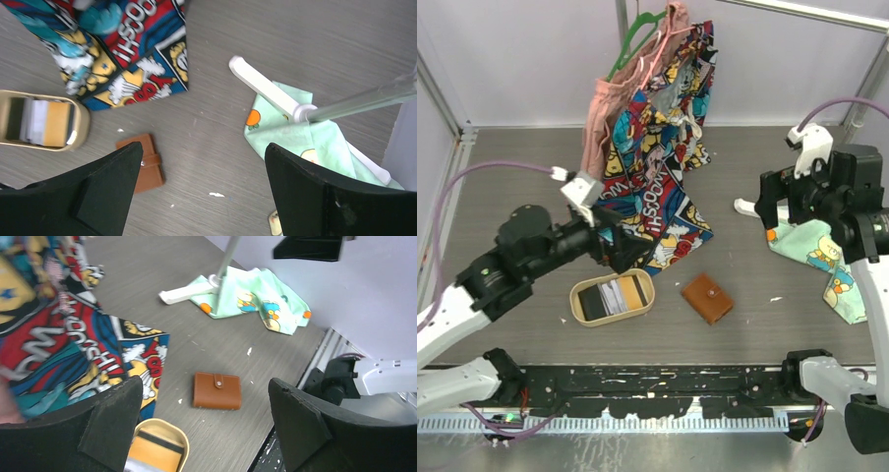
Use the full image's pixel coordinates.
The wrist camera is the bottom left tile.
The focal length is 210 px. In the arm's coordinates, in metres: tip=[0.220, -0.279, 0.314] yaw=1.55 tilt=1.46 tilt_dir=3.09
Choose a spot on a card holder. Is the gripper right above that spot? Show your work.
Card holder: pixel (217, 391)
Spot straight below the gripper: (162, 448)
Offset right in the image ~ 0.102 m
Offset up in the image ~ 0.119 m
Image right, in the arm's axes = (cos(yaw), sin(yaw)) = (cos(1.55), sin(1.55)) = (0.021, 1.000)
Image up, in the arm's axes = (-sin(yaw), cos(yaw)) = (-1.000, 0.021)
Move = offset right * image right + offset up * image up = 0.102 * (0.021, 1.000) + 0.119 * (-1.000, 0.021) = (-0.117, 0.104) m
Target = tip + move = (0.220, -0.279) + (-0.117, 0.104) = (0.103, -0.175) m
Length of the move = sqrt((-0.117)**2 + 0.104**2) = 0.157 m
Lined up (within 0.02 m)? 0.157 >= 0.02, so no
